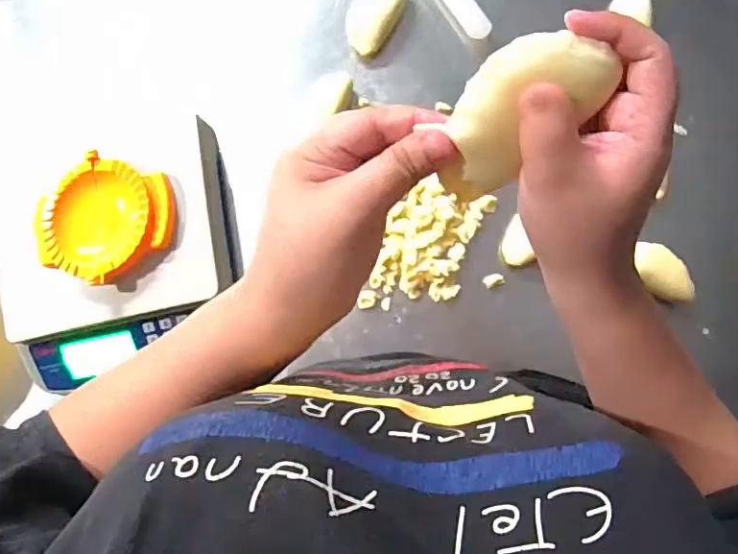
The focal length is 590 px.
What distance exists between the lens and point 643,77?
19.8 cm

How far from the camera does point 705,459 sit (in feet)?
0.869

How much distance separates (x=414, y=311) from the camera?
0.526 m

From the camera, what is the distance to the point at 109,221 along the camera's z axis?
0.448 meters

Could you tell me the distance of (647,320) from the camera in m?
0.248

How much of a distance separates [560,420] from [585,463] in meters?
0.030

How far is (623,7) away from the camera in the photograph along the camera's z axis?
1.778 ft

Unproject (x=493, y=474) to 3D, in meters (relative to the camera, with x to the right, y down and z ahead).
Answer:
(0.046, 0.071, 0.204)

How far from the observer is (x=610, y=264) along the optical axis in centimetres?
23.3

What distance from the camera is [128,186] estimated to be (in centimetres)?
45.5

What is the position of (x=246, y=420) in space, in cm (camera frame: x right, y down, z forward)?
(-4.4, 5.1, 20.5)

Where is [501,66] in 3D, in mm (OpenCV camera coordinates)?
(50, -81, 210)

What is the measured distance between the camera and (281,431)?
201 millimetres
